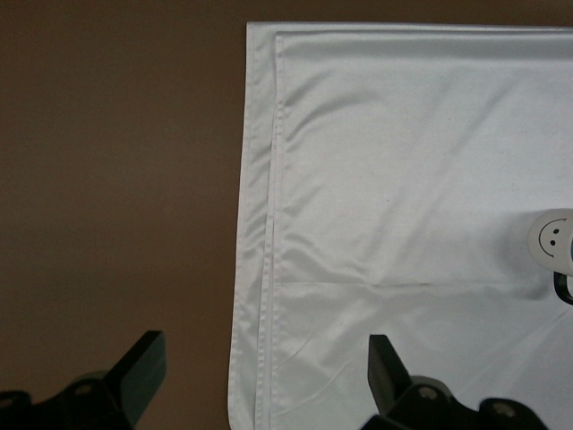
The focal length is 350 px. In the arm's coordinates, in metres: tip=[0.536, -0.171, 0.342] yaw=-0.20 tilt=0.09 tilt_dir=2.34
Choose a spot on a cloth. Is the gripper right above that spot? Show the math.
Cloth: pixel (403, 179)
Where the gripper would land: (299, 251)
Error right in the picture ≈ 0.150 m
Error up in the picture ≈ 0.101 m
Picture right, in the arm's axes = (cos(yaw), sin(yaw)) = (cos(-0.20), sin(-0.20)) = (0.980, -0.199)
Picture up, in the arm's axes = (-sin(yaw), cos(yaw)) = (0.199, 0.980)
Move = error right * picture right + error up * picture up = 0.150 * (0.980, -0.199) + 0.101 * (0.199, 0.980) = (0.167, 0.069) m
Target = tip + move = (0.536, -0.171) + (0.167, 0.069) = (0.703, -0.102) m
Length of the move = sqrt(0.167^2 + 0.069^2) = 0.181 m
Lined up (within 0.02 m)? 0.181 >= 0.02, so no
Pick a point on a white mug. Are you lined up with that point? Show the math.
White mug: pixel (554, 239)
Where the gripper would land: (299, 251)
Error right in the picture ≈ 0.316 m
Error up in the picture ≈ 0.019 m
Picture right, in the arm's axes = (cos(yaw), sin(yaw)) = (cos(-0.20), sin(-0.20)) = (0.980, -0.199)
Picture up, in the arm's axes = (-sin(yaw), cos(yaw)) = (0.199, 0.980)
Move = error right * picture right + error up * picture up = 0.316 * (0.980, -0.199) + 0.019 * (0.199, 0.980) = (0.313, -0.044) m
Target = tip + move = (0.536, -0.171) + (0.313, -0.044) = (0.849, -0.215) m
Length of the move = sqrt(0.313^2 + (-0.044)^2) = 0.316 m
Lined up (within 0.02 m)? 0.316 >= 0.02, so no
